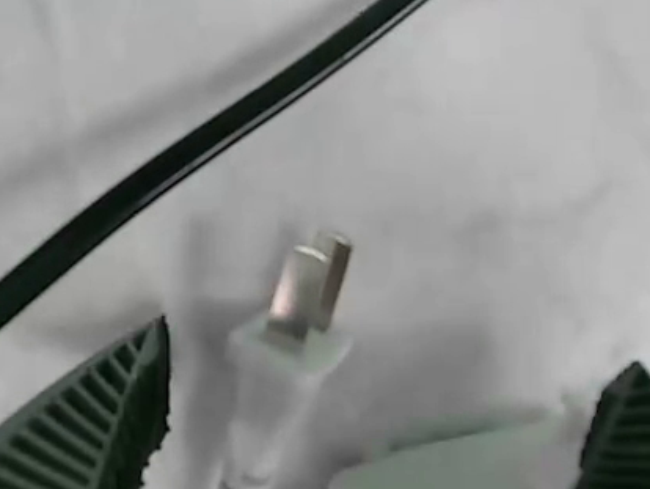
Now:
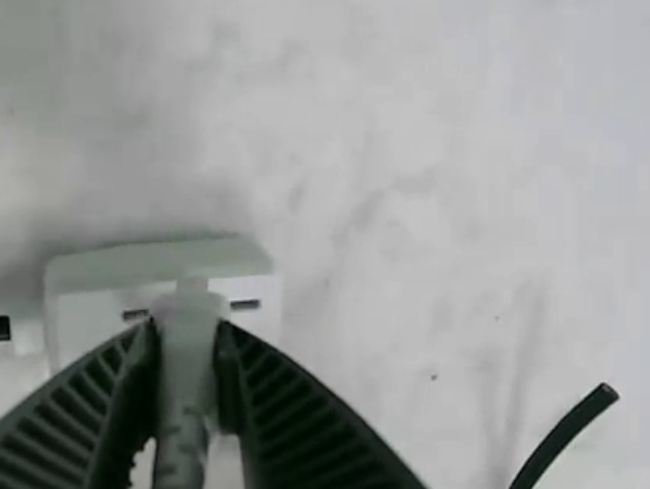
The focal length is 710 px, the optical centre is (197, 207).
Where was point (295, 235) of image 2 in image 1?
hidden
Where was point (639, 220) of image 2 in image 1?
out of view
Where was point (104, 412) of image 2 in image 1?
on the gripper
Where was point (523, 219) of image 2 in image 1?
out of view
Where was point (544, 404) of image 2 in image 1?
out of view
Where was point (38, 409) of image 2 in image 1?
on the gripper
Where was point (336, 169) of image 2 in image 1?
out of view
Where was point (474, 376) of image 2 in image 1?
out of view
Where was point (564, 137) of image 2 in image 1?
out of view
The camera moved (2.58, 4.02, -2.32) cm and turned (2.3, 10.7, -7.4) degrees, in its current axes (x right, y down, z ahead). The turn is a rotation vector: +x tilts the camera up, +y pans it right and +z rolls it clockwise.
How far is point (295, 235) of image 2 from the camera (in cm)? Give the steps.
Match in image 1: hidden, so can't triangulate
Depth by eye ≈ 16.7 cm
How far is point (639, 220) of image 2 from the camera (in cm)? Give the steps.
Match in image 1: out of view, so can't triangulate
Depth by eye ≈ 18.7 cm
